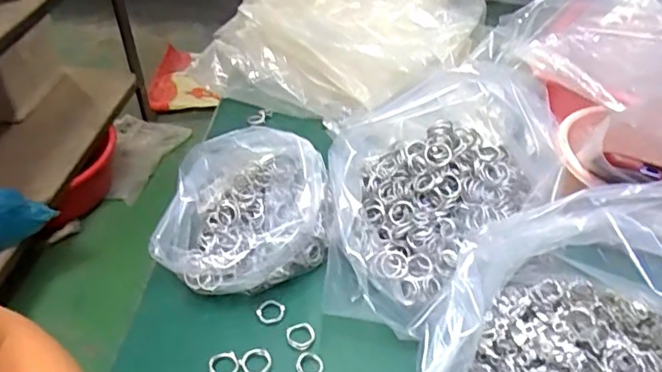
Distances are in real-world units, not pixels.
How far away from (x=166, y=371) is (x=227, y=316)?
0.063 meters

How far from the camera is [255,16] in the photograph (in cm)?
69.1

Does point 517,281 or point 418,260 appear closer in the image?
point 517,281

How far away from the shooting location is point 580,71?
546 millimetres

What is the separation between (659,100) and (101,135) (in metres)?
1.276

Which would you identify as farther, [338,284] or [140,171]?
[140,171]

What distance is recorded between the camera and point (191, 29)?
2.303 meters

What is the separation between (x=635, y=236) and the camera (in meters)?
0.346

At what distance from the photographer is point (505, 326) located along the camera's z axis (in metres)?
0.370

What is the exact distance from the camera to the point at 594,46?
0.557 meters

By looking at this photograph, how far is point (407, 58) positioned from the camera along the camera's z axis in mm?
663

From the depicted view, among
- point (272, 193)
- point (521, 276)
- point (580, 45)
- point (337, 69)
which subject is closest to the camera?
point (521, 276)

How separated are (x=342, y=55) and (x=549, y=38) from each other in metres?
0.219

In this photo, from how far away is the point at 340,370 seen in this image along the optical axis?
423 millimetres

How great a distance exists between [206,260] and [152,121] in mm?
1389

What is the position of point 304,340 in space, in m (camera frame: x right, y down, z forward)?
(-0.021, 0.123, 0.449)

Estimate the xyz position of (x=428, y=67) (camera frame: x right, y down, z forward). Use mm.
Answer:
(116, -140, 664)

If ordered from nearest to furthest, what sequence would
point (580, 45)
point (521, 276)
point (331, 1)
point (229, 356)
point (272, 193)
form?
1. point (521, 276)
2. point (229, 356)
3. point (272, 193)
4. point (580, 45)
5. point (331, 1)

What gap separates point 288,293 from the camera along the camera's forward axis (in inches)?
18.84

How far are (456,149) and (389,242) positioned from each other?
96 millimetres

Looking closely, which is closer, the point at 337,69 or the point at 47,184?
the point at 337,69

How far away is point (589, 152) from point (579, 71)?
11.6 cm

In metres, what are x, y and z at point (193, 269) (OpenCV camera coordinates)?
(-0.111, 0.068, 0.454)
